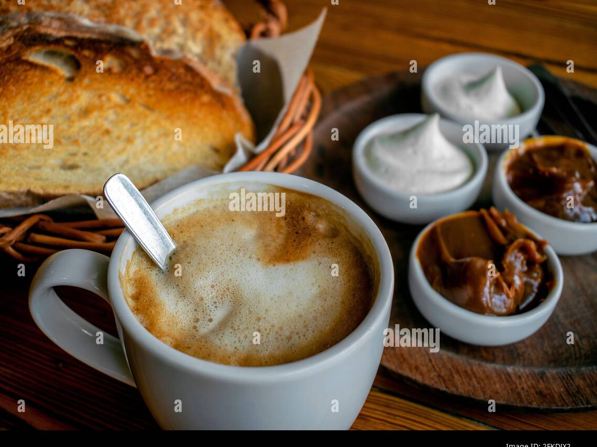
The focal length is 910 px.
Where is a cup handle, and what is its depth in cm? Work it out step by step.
Pixel: (70, 321)
Endpoints: (53, 255), (127, 384)
Span in the image = √((127 - 53)² + (384 - 255)²) = 149 px
Physical span ≈ 5.3 cm
Distance from the camera = focal length · physical span / span in the image = 910 · 5.3 / 149 = 32.4 cm
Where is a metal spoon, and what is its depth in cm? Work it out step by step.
Pixel: (139, 219)
Endpoints: (110, 178), (167, 269)
Span in the image = √((167 - 110)² + (269 - 178)²) = 107 px
Physical span ≈ 3.7 cm
Distance from the camera = focal length · physical span / span in the image = 910 · 3.7 / 107 = 31.5 cm
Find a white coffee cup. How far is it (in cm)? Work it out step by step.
Pixel: (208, 381)
Endpoints: (29, 305), (377, 365)
Span in the image = √((377 - 29)² + (365 - 305)²) = 353 px
Physical span ≈ 11.6 cm
Distance from the camera = focal length · physical span / span in the image = 910 · 11.6 / 353 = 29.9 cm
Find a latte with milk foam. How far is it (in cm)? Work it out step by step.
Pixel: (255, 280)
Endpoints: (125, 293), (377, 270)
Span in the image = √((377 - 125)² + (293 - 270)²) = 253 px
Physical span ≈ 8.7 cm
Distance from the camera = focal length · physical span / span in the image = 910 · 8.7 / 253 = 31.3 cm
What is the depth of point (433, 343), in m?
0.379
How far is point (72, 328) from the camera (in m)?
0.332
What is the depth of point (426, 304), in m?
0.385
